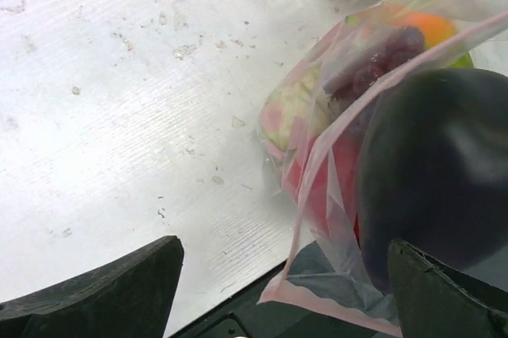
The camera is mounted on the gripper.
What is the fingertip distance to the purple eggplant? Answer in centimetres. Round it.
around 7 centimetres
